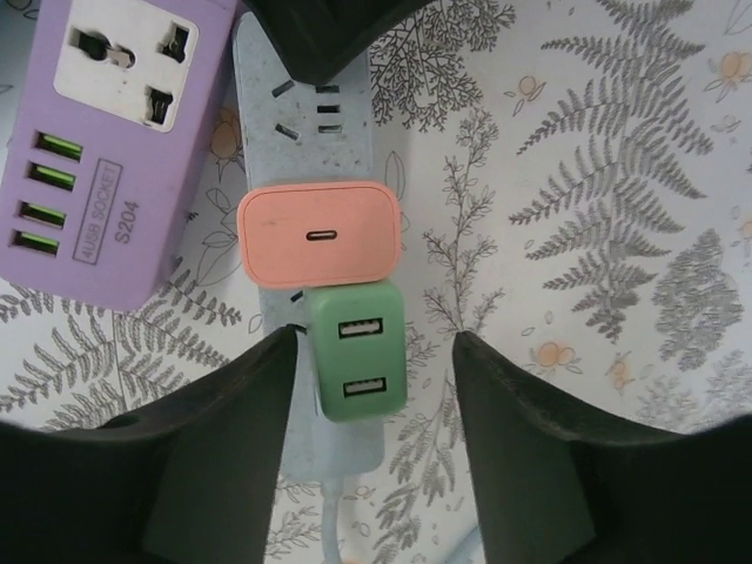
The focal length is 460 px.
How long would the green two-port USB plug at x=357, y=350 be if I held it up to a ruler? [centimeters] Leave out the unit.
3.9
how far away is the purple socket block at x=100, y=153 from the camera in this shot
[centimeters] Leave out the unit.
14.2
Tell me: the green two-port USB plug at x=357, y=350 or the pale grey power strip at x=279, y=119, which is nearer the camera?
green two-port USB plug
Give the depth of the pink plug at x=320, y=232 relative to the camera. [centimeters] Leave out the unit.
12.2
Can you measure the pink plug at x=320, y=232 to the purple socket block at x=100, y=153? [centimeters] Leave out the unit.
7.8
